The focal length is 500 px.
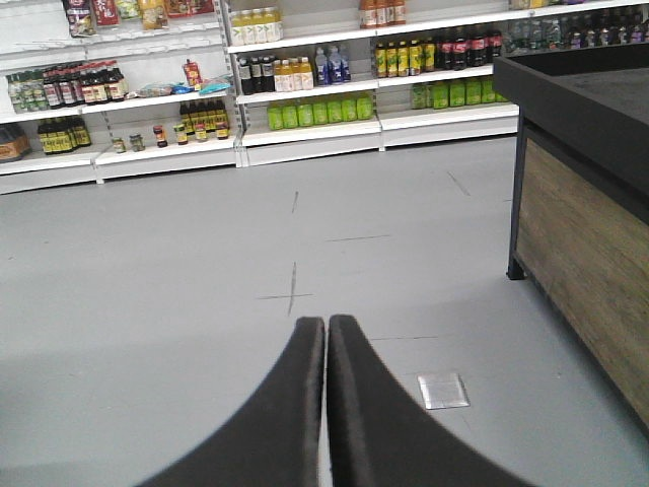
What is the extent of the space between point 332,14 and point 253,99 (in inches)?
30.47

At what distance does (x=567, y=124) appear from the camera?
1.118m

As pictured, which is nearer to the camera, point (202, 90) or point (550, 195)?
point (550, 195)

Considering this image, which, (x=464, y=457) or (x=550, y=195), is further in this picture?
(x=550, y=195)

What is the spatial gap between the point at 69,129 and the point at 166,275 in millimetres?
1930

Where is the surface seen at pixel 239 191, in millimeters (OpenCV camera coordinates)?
(-466, -210, 2866)

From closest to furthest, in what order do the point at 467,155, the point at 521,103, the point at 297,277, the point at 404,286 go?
1. the point at 521,103
2. the point at 404,286
3. the point at 297,277
4. the point at 467,155

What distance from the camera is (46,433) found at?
1375 millimetres

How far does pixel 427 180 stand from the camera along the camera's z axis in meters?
2.707

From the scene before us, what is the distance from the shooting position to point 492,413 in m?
1.271

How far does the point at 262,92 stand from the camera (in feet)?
10.628

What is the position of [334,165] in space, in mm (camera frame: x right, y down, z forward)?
(78, -383, 3092)

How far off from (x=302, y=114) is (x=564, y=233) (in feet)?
7.470

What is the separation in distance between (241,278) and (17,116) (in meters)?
2.192

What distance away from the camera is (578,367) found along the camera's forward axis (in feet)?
4.515

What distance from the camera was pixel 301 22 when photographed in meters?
3.301

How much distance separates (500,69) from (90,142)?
302.3cm

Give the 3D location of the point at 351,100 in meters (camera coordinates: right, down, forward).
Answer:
(0.197, -0.837, 3.306)

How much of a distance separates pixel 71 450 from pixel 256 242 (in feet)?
3.712

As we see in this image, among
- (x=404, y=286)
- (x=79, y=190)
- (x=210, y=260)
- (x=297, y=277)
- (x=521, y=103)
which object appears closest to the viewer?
(x=521, y=103)

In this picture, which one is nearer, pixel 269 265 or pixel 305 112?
pixel 269 265

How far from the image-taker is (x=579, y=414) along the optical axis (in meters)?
1.238

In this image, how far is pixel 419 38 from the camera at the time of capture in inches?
128.62
